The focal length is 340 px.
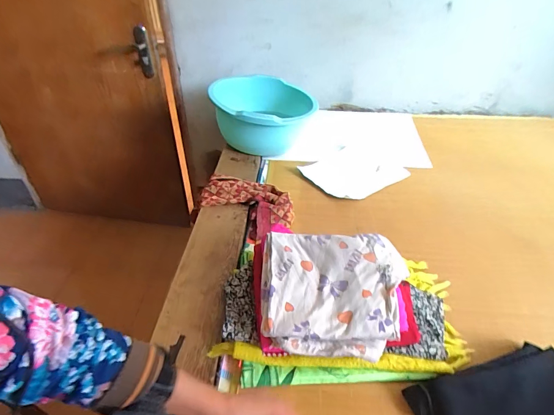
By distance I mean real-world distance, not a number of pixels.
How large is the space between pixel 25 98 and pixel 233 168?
1093 mm

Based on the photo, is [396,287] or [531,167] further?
[531,167]

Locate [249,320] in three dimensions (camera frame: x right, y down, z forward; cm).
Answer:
(-5.2, 21.4, 64.3)

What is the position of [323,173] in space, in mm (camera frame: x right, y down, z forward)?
(157, -116, 1162)

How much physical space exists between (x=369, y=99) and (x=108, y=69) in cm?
105.7

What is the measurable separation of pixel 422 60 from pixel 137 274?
67.82 inches

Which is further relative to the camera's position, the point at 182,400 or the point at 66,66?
the point at 66,66

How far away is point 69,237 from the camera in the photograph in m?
1.910

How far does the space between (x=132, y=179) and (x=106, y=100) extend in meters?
0.416

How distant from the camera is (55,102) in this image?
4.931 feet

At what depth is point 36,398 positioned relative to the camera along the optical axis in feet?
1.073

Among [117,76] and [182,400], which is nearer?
[182,400]

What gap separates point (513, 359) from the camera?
601 millimetres

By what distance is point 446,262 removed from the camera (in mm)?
840

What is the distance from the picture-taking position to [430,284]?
0.777m

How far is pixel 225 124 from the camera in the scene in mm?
1079

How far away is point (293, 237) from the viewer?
69.6 cm

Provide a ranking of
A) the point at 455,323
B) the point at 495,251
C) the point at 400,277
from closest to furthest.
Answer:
the point at 400,277, the point at 455,323, the point at 495,251

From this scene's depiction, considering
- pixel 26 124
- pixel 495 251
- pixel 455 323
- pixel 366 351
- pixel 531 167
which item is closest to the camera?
pixel 366 351

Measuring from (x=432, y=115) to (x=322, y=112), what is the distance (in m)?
0.449

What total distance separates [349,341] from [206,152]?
1243mm

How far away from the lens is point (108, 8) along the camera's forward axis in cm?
123.4

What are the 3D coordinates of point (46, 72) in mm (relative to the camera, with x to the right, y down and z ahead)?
(-961, -563, 1424)
